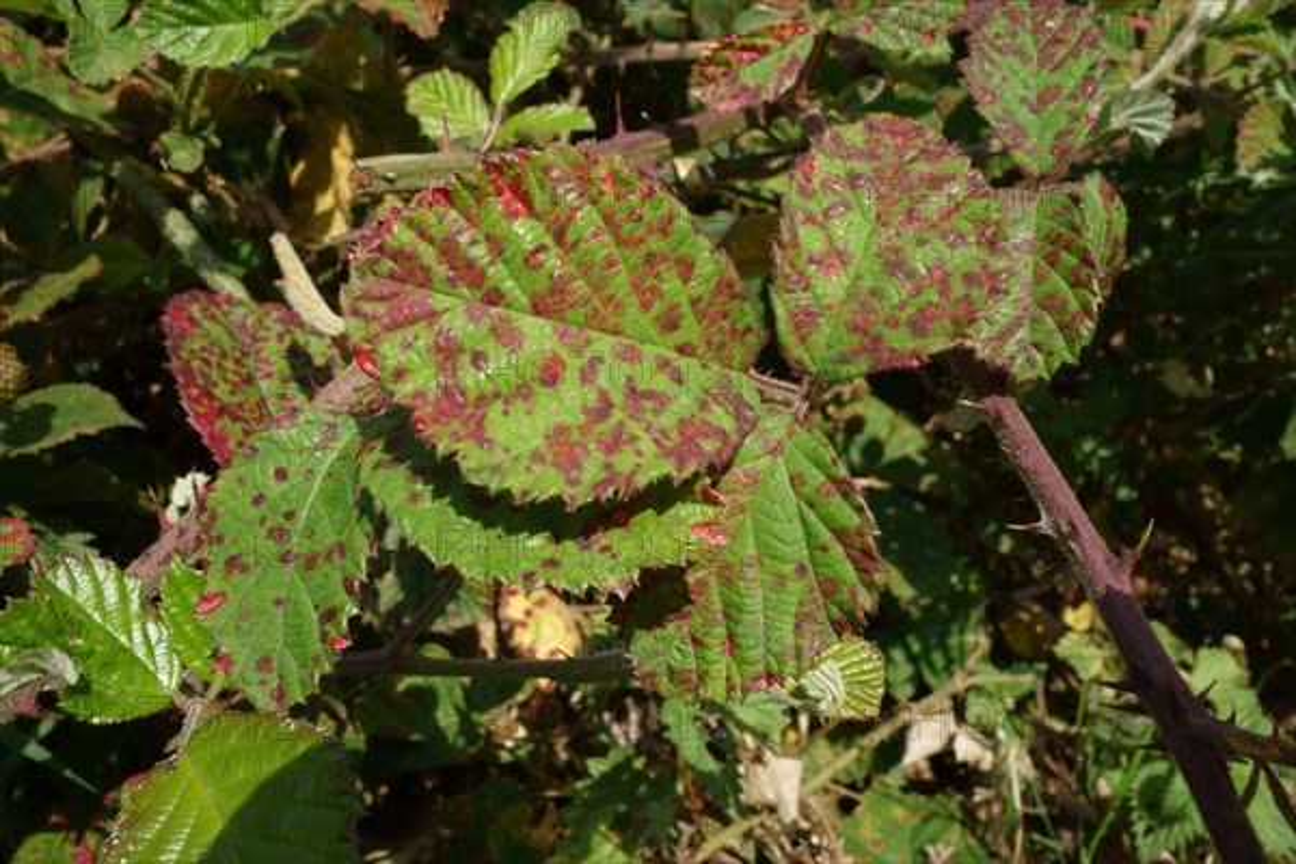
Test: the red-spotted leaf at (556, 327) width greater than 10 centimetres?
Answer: no
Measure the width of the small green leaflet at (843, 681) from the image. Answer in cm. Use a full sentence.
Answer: The span of the small green leaflet at (843, 681) from edge to edge is 1.4 centimetres.
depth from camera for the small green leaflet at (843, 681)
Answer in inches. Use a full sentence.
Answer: Looking through the camera, the small green leaflet at (843, 681) is about 13.6 inches away.
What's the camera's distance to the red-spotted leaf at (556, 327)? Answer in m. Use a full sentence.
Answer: In camera coordinates, the red-spotted leaf at (556, 327) has a depth of 0.306 metres.
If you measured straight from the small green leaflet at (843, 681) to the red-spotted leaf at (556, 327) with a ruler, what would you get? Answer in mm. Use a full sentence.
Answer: The straight-line distance between the small green leaflet at (843, 681) and the red-spotted leaf at (556, 327) is 89 millimetres.
